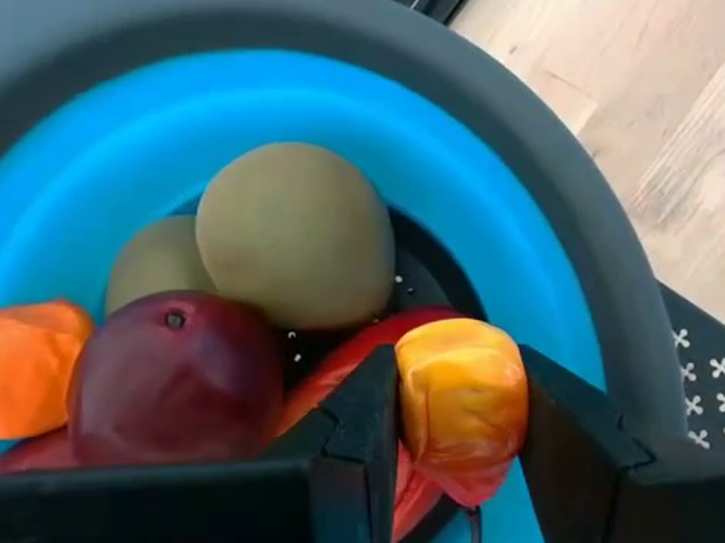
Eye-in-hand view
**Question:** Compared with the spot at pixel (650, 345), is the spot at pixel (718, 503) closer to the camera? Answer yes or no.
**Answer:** Yes.

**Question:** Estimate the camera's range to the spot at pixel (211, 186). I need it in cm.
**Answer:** About 13 cm.

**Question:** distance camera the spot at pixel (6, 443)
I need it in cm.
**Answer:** About 15 cm.

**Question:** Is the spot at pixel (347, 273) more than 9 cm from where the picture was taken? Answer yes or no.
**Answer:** Yes.

